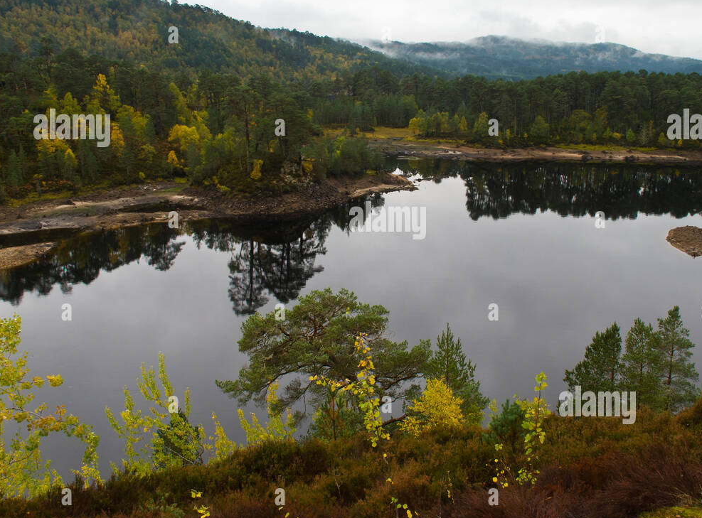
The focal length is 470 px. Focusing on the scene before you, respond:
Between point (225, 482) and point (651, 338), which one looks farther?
point (651, 338)

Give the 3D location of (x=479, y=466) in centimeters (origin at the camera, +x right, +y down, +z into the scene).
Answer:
(299, 482, 1089)

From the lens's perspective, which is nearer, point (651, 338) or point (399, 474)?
point (399, 474)

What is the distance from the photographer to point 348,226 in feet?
201

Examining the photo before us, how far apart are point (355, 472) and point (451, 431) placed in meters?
3.95

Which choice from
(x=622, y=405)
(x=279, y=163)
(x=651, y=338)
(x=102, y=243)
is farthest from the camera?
(x=279, y=163)

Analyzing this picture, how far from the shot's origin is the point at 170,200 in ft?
232

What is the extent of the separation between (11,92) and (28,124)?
14.2m

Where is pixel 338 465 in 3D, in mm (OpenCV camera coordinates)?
(-297, 5252, 12233)

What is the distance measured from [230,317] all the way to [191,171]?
47959mm

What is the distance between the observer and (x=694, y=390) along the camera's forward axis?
22.3 meters

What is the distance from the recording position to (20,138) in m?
72.7

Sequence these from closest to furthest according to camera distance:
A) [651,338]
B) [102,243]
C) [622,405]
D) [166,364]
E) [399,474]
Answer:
1. [399,474]
2. [622,405]
3. [651,338]
4. [166,364]
5. [102,243]

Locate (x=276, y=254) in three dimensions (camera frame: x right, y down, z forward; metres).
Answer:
(-7.69, -0.55, 50.51)

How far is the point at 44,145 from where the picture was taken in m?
71.9

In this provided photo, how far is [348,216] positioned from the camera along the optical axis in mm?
66350

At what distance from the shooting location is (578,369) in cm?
2231

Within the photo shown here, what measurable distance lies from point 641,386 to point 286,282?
29.3m

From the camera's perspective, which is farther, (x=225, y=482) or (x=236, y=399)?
(x=236, y=399)

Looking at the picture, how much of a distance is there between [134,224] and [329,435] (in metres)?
51.1

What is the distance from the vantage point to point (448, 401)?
17.5 meters

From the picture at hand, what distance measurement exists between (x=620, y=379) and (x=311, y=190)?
56198 millimetres

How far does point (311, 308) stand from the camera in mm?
22603
